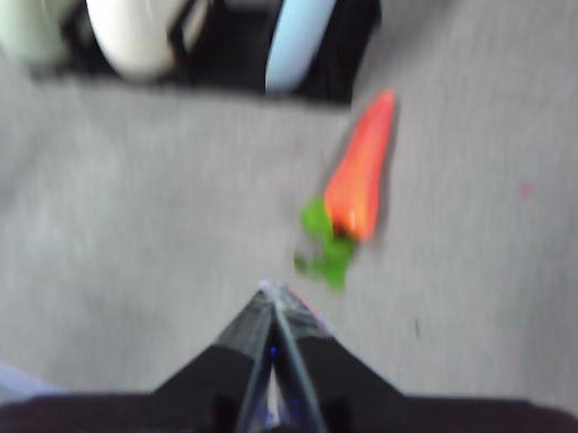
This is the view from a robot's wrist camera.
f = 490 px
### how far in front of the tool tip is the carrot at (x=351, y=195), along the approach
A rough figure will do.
roughly 23 cm

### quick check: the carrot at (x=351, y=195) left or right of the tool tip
right

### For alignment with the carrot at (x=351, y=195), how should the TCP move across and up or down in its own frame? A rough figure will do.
right: 6 cm / down: 5 cm

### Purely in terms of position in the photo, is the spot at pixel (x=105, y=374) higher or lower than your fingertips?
lower

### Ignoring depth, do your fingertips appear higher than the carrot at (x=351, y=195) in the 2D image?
no

